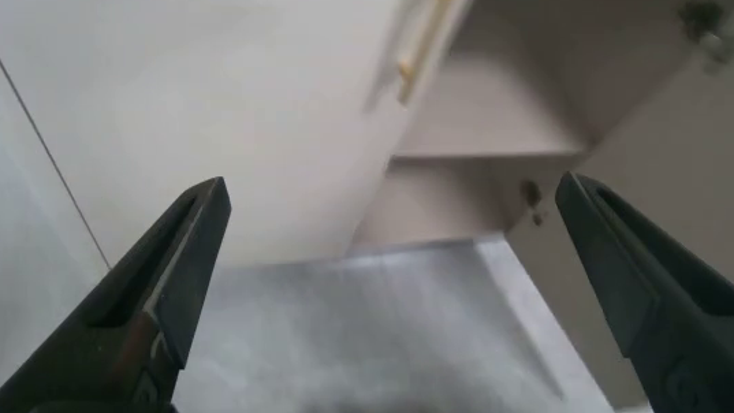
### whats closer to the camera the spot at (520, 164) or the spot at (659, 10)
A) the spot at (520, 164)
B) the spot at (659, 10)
B

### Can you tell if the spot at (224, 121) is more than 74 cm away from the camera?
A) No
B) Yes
A

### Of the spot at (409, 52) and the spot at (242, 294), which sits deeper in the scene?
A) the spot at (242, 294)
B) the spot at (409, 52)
A

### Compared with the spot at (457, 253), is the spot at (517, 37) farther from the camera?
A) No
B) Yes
A

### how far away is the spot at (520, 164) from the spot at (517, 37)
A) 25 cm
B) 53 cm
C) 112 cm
A

